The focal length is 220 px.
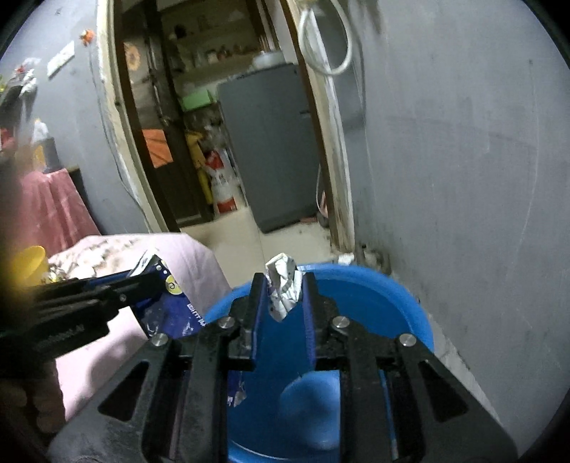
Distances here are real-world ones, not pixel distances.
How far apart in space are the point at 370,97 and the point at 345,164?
26.1 centimetres

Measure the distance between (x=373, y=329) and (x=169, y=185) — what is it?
5.141ft

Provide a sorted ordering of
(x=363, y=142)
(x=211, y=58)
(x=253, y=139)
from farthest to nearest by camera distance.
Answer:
1. (x=211, y=58)
2. (x=253, y=139)
3. (x=363, y=142)

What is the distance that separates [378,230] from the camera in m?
0.824

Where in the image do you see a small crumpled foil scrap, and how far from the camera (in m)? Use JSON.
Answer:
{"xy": [283, 287], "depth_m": 0.119}

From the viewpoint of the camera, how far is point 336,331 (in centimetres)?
7.3

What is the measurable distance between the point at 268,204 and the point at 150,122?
104.4 centimetres

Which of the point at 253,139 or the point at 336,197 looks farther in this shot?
the point at 253,139

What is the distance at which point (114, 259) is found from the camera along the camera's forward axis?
274 millimetres

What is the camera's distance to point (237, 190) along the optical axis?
1.639m

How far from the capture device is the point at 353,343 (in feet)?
0.213

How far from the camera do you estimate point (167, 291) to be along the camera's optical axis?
0.150 meters

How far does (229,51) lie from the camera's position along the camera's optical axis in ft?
4.669

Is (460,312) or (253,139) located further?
(253,139)

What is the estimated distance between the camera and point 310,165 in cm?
110.8

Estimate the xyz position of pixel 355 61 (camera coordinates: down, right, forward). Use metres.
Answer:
(-0.542, 0.244, 0.539)

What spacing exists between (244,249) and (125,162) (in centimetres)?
75.5

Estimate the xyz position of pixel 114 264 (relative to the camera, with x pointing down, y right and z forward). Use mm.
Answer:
(59, -256, 261)
